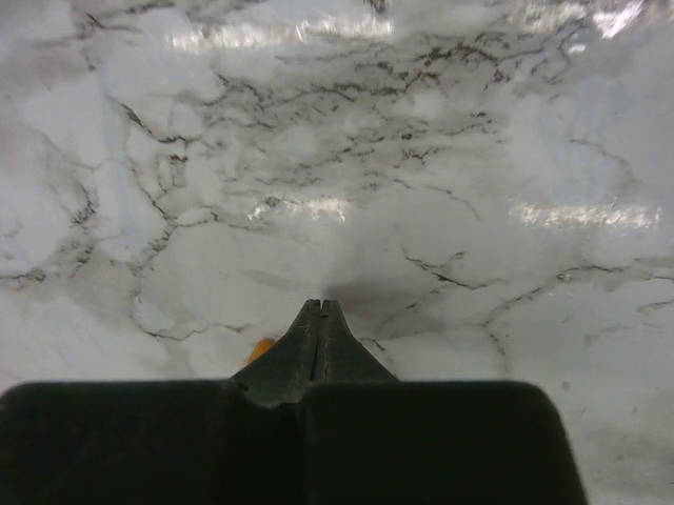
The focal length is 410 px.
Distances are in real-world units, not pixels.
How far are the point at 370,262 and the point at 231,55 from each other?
0.081 m

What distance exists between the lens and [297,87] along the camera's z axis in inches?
5.03

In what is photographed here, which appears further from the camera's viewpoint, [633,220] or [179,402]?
[633,220]

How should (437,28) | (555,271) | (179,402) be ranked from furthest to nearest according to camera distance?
(555,271)
(437,28)
(179,402)

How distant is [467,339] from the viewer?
0.495 ft

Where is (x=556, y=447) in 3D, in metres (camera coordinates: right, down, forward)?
(0.016, 0.015, 0.031)

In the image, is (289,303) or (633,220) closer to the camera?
(633,220)

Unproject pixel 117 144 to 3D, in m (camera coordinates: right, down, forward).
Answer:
(-0.082, -0.041, 0.151)

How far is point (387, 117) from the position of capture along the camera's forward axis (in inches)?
4.93

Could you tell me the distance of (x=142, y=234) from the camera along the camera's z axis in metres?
0.165

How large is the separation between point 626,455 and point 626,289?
72 millimetres

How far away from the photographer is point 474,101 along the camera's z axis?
118mm

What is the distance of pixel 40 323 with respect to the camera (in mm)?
202

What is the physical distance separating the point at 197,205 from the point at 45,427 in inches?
5.09

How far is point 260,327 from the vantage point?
0.171m

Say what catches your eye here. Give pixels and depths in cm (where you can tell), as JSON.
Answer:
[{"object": "loose orange toy", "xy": [259, 349]}, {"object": "marble table", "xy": [421, 158], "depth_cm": 12.8}]

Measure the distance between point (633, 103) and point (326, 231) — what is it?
0.096m

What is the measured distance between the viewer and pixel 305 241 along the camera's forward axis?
0.490ft
